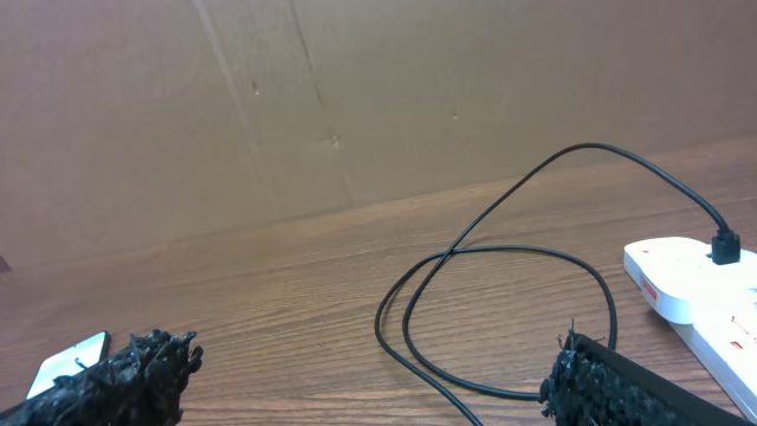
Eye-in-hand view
Operator: Give the horizontal offset in the image from the fingertips to the white power strip. Measure in mm. Reply in plain English.
Robot: Maybe 219 mm to the right.
Operator: Is the plug right of the gripper or left of it? Reply in plain English.
Robot: The answer is right.
Operator: What is the forward (approach-axis) distance from the jaw tips to the white power strip (mm)? Reply in plain English.
Robot: Roughly 141 mm ahead of the tips.
